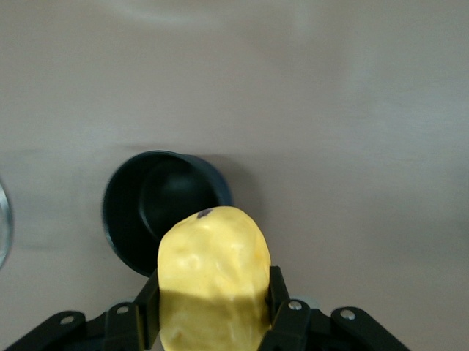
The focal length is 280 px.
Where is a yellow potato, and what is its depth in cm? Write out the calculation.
Pixel: (214, 257)
Opposite edges: (158, 278), (269, 278)
Size in pixels = 269 - 158 = 111 px
Physical size ~ 5.3 cm
Depth = focal length * physical size / size in pixels = 280 * 5.3 / 111 = 13.4 cm
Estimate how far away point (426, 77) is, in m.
0.365
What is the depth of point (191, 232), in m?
0.132
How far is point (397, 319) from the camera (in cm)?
39.3
